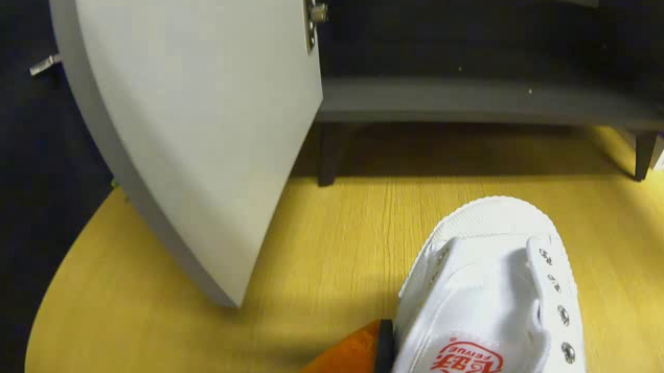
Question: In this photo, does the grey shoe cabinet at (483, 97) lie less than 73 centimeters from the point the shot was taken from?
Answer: yes

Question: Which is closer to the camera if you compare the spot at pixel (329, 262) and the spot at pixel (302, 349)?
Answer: spot at pixel (302, 349)

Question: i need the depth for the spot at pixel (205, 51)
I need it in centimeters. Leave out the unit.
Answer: 12.9

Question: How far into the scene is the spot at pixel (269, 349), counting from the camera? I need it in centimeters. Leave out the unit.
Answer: 25.9

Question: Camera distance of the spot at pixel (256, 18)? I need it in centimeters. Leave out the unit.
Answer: 16.7

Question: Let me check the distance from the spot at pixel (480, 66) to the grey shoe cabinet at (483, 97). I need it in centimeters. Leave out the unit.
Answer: 11.2

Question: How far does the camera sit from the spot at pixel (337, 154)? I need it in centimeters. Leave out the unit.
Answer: 39.3

